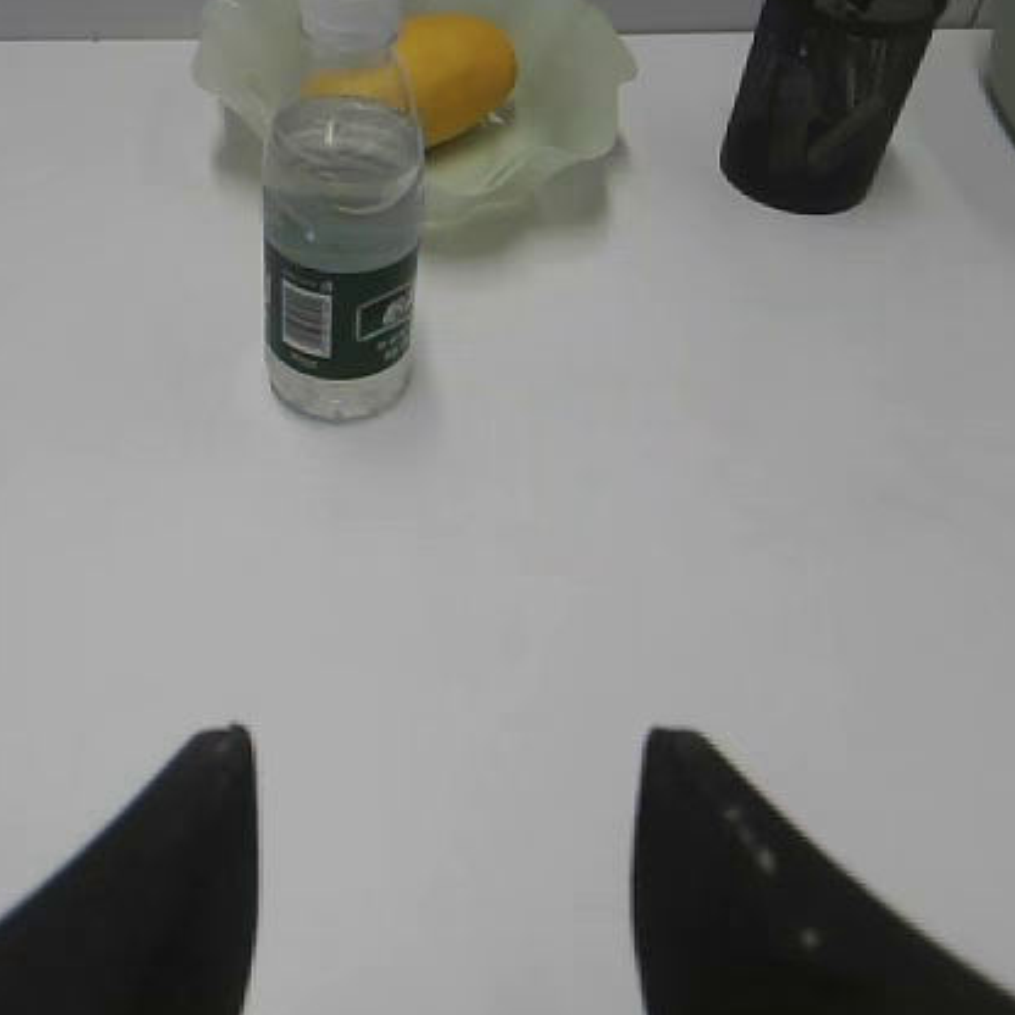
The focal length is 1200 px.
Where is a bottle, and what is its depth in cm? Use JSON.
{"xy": [345, 145], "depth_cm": 38.6}
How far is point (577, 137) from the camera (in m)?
0.555
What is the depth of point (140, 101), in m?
0.619
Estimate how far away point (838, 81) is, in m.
0.552
